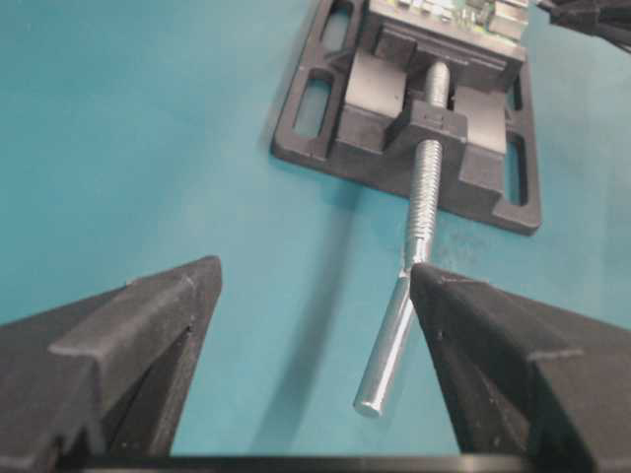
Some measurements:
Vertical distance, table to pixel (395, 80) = 0.028 m.
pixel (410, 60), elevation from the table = 0.034 m.
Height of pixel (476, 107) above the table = 0.028 m.
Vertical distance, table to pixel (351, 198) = 0.000 m.
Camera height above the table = 0.250 m.
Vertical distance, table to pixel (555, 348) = 0.192 m.
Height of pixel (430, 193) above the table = 0.044 m.
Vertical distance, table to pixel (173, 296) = 0.164 m.
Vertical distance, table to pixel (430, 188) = 0.044 m.
